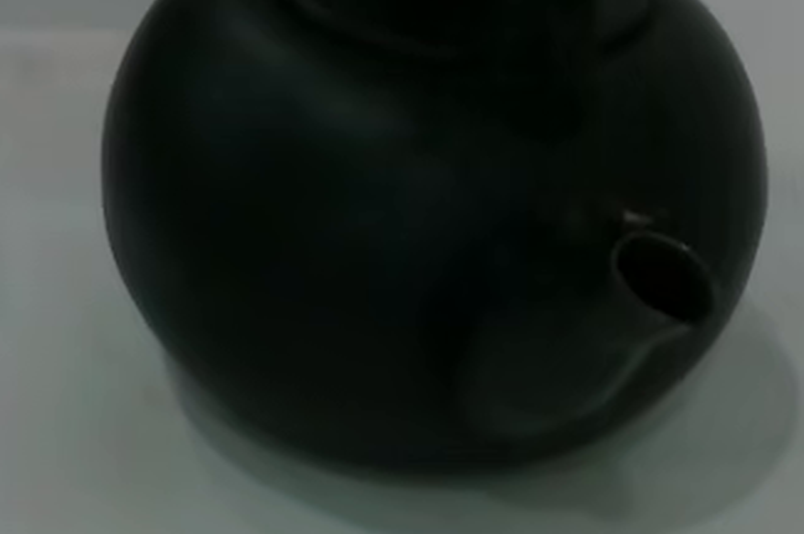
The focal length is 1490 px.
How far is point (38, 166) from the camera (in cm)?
38.4
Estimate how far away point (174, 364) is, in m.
0.327
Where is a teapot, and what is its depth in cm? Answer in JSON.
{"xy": [426, 199], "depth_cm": 25.0}
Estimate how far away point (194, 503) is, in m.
0.294
